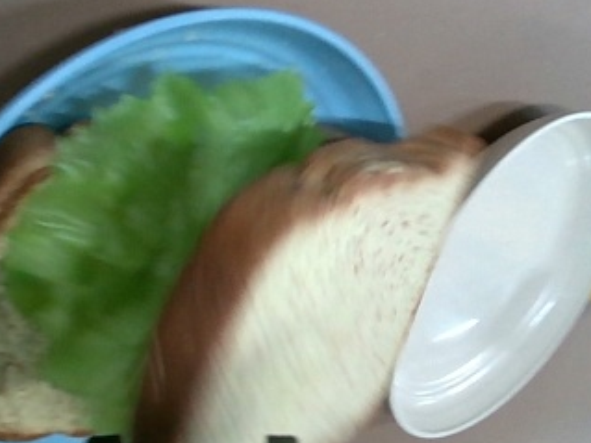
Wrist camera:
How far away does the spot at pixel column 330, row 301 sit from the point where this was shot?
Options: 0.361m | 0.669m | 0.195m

0.195m

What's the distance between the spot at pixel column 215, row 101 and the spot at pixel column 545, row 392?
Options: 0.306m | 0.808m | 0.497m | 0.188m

0.497m

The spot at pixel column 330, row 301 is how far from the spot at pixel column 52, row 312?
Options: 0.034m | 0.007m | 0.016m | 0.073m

0.073m

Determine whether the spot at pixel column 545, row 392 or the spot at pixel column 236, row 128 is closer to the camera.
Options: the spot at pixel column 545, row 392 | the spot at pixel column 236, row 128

the spot at pixel column 236, row 128

